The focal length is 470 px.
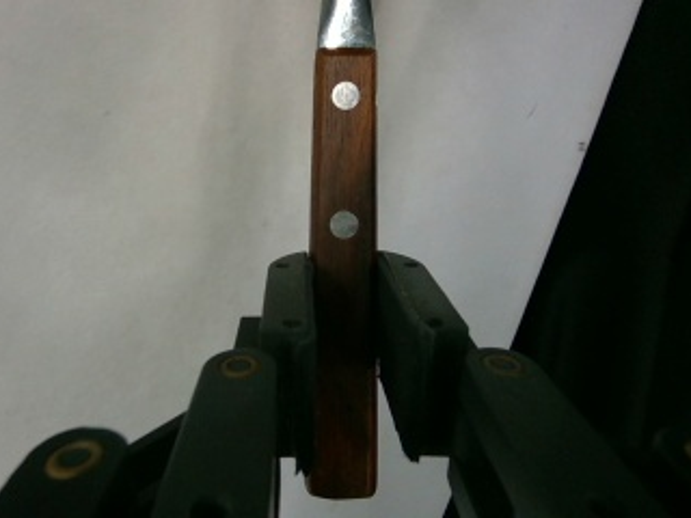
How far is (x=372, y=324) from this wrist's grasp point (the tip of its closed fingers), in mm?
24

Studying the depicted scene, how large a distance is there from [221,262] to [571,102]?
0.410 ft

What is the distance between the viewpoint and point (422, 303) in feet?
0.253

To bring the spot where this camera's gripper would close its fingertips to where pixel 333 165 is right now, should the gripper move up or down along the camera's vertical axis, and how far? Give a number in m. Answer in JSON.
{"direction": "up", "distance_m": 0.025}

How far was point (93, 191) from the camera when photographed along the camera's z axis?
13.1 cm

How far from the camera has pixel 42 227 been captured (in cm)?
12.8

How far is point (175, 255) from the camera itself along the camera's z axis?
0.444 ft

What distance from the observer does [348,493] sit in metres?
0.091

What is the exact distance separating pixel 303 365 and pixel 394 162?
95mm

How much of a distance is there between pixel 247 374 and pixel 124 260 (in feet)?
0.289

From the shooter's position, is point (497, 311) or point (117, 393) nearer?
point (117, 393)

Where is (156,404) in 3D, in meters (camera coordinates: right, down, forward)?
(-0.056, 0.043, 0.134)

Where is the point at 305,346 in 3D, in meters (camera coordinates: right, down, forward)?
(-0.006, 0.013, 0.067)

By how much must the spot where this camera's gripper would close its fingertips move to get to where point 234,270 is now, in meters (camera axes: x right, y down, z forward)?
(-0.033, -0.004, 0.025)

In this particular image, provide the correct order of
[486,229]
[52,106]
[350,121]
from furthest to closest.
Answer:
[486,229] → [52,106] → [350,121]

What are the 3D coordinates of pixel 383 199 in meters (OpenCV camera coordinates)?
(0.011, -0.019, 0.148)

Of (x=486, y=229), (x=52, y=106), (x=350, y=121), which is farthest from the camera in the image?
(x=486, y=229)

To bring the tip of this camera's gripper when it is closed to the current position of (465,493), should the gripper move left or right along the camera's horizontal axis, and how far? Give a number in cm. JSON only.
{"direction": "right", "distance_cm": 1.7}

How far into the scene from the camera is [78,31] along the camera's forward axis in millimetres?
129

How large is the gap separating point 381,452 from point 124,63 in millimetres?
142

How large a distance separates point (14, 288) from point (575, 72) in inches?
7.40

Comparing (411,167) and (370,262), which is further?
(411,167)

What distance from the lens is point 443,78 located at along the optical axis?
15.2 centimetres

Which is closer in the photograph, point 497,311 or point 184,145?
point 184,145

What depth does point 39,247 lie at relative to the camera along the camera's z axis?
12.8 centimetres

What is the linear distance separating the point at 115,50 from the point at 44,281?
0.232ft

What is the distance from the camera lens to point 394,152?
0.149 meters
